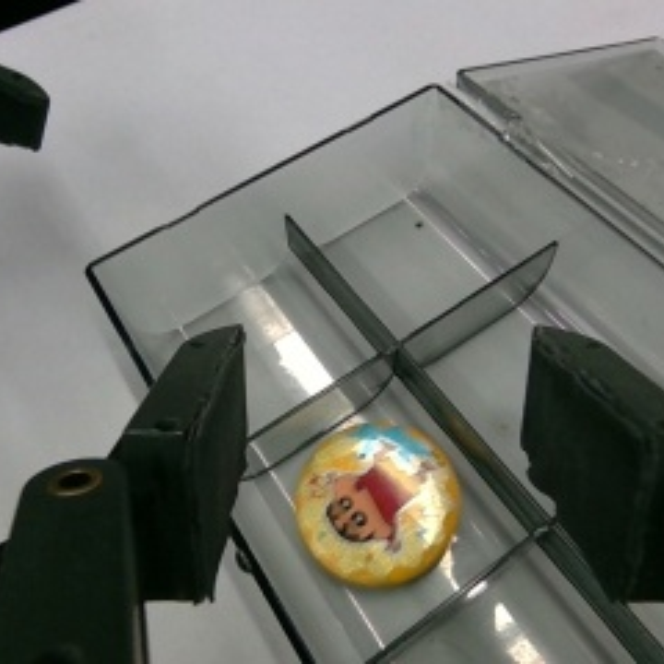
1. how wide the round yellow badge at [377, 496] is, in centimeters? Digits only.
4.3
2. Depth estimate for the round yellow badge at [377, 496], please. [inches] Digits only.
6.3
